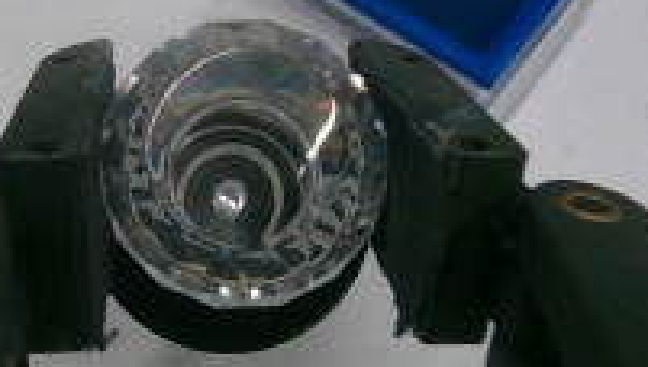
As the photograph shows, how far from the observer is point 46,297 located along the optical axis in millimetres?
79

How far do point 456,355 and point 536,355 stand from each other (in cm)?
11.7

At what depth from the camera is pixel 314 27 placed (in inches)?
8.85

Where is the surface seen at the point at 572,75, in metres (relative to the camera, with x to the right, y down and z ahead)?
(0.073, -0.033, 0.227)

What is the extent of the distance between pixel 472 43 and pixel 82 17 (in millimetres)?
123

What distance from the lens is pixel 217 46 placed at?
9.1 cm

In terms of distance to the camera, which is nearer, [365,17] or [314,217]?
[314,217]

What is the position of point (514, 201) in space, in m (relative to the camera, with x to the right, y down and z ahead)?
(0.021, 0.002, 0.086)

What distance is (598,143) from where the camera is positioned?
0.219 meters

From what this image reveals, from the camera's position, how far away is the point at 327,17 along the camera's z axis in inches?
8.90

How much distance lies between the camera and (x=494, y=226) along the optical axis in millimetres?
86

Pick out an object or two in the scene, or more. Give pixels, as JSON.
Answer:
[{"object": "round faceted clear knob", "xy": [243, 181]}]

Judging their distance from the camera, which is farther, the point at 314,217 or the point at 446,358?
the point at 446,358

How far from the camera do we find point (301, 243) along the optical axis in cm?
8.8

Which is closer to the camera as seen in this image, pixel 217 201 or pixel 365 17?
pixel 217 201

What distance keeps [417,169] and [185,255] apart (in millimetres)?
30

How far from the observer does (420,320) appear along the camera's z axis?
92 mm
